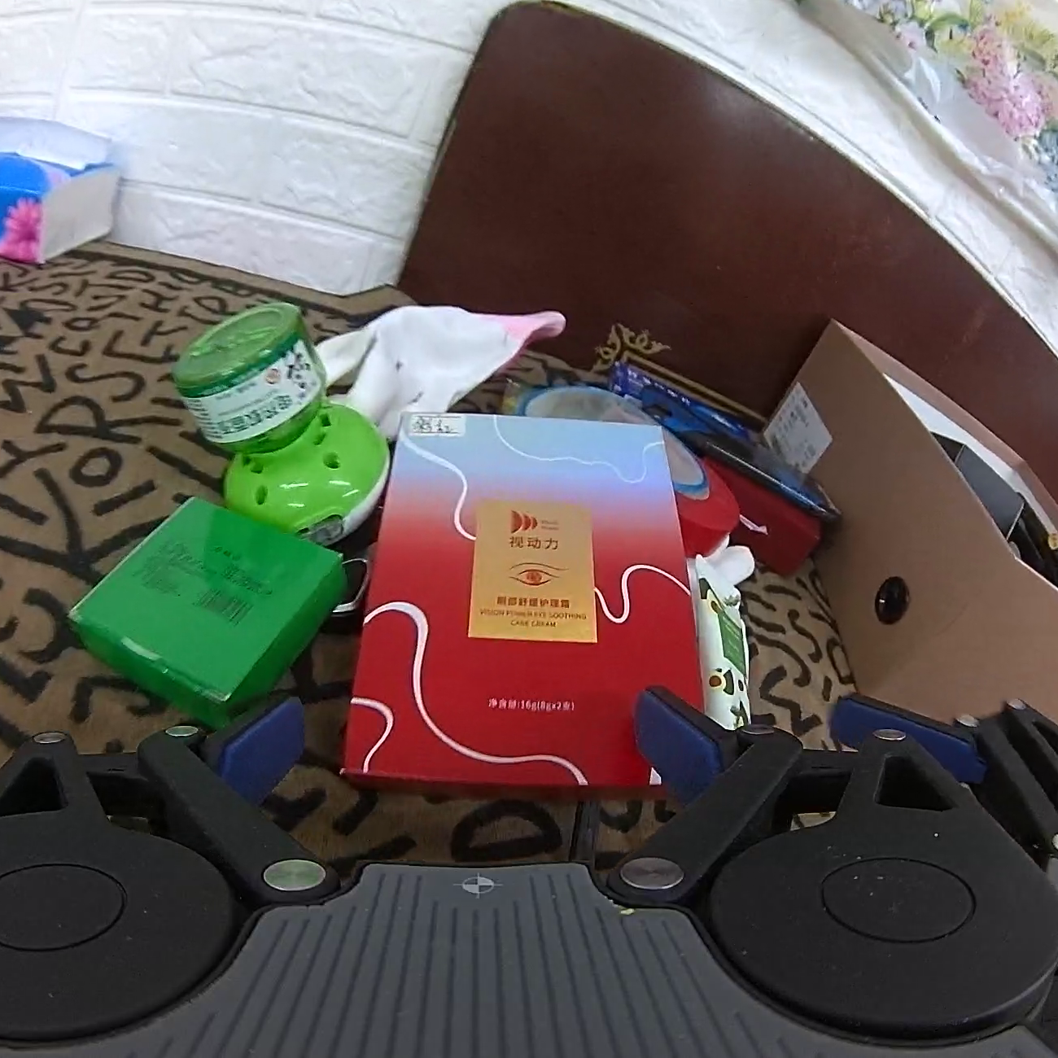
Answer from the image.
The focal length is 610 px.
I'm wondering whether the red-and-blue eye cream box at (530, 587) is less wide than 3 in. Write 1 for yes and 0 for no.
0
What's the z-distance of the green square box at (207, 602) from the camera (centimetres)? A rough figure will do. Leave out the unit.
16
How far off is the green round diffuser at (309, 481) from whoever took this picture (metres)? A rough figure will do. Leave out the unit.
0.19
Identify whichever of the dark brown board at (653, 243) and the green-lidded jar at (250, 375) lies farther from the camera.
dark brown board
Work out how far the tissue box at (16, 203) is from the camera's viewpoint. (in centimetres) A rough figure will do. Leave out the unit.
27
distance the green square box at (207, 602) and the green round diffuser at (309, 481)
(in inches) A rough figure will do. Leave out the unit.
2
